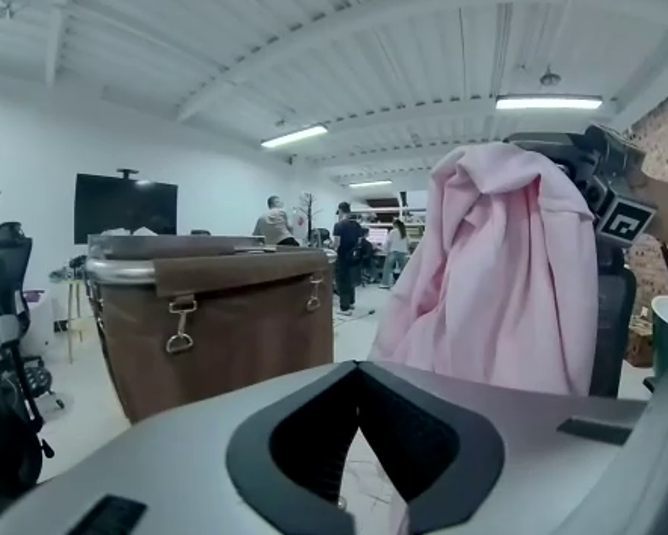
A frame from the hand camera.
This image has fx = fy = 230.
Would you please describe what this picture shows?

A gripper is in the foreground of a white-walled workspace, with a brown fabric-sided bin, a cloth draped over a chair, and a few people in the background.

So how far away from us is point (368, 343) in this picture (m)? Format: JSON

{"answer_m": 2.31}

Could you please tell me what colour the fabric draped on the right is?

The draped fabric is light pink.

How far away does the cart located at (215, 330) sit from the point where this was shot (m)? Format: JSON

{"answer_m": 0.27}

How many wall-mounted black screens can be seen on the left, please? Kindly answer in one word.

One

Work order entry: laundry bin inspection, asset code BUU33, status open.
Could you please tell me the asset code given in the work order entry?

The asset code is BUU33.

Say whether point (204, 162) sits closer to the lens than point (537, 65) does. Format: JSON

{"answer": false}

